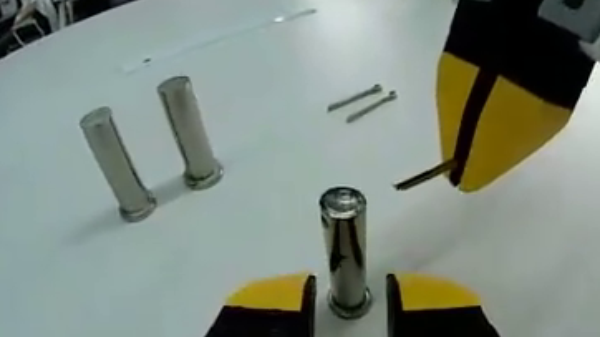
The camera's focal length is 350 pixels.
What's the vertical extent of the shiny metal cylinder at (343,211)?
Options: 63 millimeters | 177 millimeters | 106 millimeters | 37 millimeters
63 millimeters
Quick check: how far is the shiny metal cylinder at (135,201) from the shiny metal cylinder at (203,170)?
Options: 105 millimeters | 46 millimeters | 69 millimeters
46 millimeters
